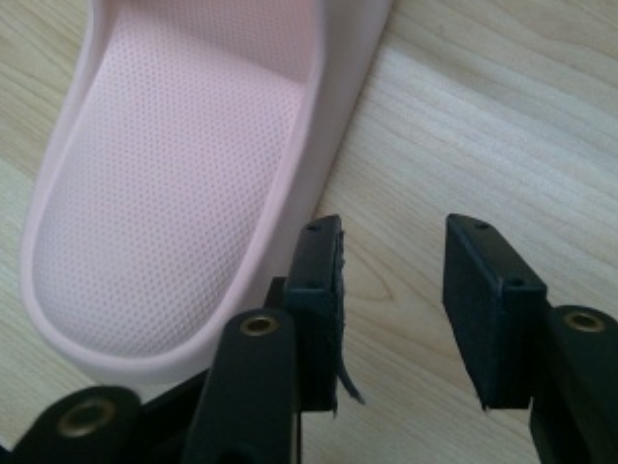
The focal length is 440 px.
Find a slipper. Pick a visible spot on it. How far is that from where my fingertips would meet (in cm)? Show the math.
Where the fingertips would meet: at (391, 253), depth: about 11.2 cm
Slipper: at (224, 62), depth: about 14.7 cm
Ahead = object depth - fingertip depth = 14.7 - 11.2 = 3.5 cm
Right of the fingertips: about -5.3 cm
Down from the fingertips: about -6.1 cm
Distance = sqrt(ahead^2 + right^2 + down^2) = sqrt(3.5^2 + (-5.3)^2 + (-6.1)^2) = 8.8 cm
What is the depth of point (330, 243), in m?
0.094
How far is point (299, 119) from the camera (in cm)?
13.9
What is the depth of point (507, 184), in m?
0.166
